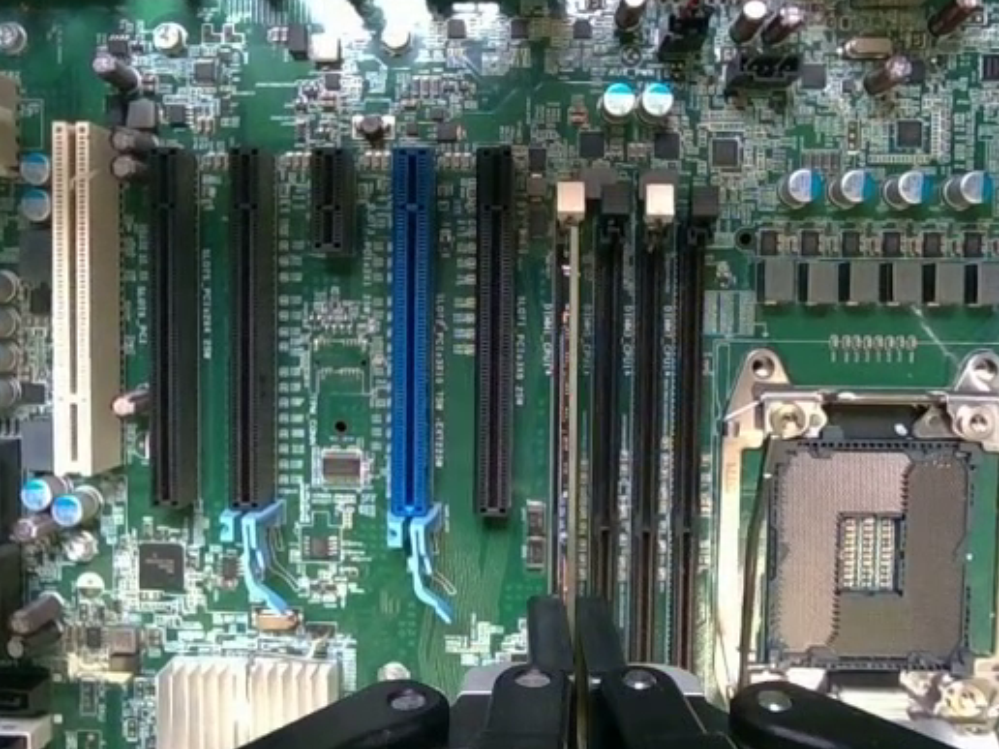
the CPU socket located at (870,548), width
About 5.1 cm, judging by the image.
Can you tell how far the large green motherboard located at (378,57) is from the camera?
The large green motherboard located at (378,57) sits about 19.4 cm away.
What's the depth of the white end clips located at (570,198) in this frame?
Looks like 17.5 cm.
